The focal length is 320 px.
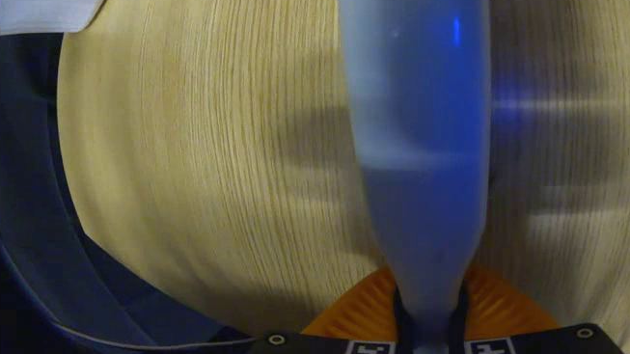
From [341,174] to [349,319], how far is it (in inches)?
3.01

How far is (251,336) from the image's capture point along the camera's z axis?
287mm

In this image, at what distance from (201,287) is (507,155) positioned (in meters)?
0.300

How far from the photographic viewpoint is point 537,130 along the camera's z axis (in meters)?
0.094

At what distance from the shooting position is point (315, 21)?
0.401ft

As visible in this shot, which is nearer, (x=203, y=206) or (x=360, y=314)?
(x=360, y=314)

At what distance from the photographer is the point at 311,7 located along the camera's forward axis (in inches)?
4.75

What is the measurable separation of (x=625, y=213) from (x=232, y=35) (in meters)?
0.224

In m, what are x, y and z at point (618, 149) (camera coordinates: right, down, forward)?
(0.121, -0.007, 0.079)

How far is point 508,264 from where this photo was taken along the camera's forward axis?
0.410 feet

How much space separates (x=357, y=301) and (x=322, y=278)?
0.082 meters

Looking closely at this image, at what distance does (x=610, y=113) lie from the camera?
7.6 centimetres

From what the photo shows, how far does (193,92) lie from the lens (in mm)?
176

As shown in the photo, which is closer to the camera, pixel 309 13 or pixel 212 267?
pixel 309 13

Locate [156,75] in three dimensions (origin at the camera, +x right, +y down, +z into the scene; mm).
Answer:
(-119, -70, 189)

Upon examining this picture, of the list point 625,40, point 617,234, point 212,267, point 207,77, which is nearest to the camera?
point 625,40

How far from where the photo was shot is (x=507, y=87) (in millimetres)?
93
